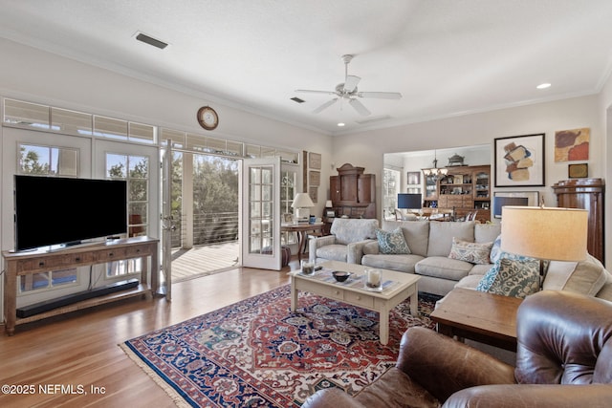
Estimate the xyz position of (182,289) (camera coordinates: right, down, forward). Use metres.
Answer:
(-1.69, 1.17, 4.01)

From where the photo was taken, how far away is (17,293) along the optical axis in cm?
306

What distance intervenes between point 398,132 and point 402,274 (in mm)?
4066

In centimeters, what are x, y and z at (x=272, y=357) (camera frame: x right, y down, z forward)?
(-27, 122, 234)

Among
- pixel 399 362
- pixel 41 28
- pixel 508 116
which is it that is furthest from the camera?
pixel 508 116

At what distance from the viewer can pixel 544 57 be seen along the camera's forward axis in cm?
346

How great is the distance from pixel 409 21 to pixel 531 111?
3606mm

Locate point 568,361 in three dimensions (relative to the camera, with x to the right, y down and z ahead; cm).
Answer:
(93, 56, 104)

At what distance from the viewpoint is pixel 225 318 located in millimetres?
3055

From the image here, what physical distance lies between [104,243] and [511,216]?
3.85m

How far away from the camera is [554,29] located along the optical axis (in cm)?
285

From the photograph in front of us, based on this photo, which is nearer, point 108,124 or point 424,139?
point 108,124

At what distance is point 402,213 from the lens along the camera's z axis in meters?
8.16

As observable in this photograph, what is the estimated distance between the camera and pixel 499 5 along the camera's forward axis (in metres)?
2.49

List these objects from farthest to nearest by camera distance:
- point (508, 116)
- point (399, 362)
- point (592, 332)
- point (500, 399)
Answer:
point (508, 116) → point (399, 362) → point (592, 332) → point (500, 399)

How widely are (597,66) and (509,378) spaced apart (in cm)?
448

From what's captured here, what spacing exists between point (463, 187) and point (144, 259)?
851 cm

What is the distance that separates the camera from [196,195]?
25.7 ft

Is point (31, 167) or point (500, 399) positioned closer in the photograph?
point (500, 399)

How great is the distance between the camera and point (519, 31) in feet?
9.43

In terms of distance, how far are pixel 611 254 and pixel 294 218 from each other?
4926 millimetres

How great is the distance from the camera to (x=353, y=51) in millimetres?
3289

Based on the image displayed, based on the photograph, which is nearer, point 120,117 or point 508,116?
point 120,117
